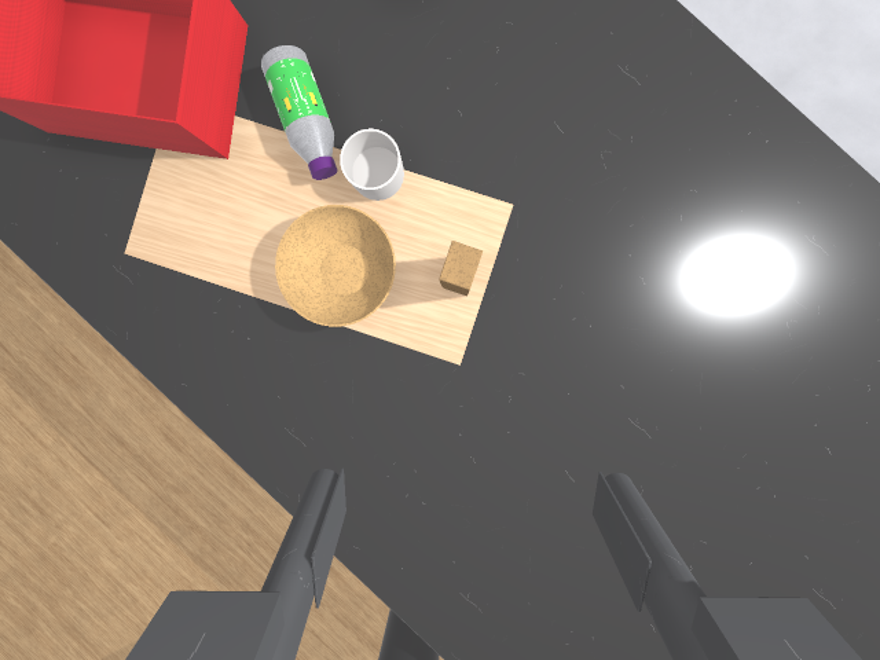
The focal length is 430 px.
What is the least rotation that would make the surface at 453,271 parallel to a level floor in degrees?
Around 0°
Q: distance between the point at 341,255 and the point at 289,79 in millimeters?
Around 193 mm
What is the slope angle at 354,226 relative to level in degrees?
Around 46°
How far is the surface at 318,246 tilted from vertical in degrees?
Around 50°
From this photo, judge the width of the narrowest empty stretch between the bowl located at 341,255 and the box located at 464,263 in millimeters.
Around 52 mm
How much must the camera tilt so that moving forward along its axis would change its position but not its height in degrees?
Around 87°
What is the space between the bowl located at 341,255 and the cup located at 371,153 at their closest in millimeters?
Around 21 mm
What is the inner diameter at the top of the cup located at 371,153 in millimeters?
Around 61 mm
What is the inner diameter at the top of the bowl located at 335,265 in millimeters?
Around 130 mm
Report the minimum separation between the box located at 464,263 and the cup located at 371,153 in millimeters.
Around 100 mm
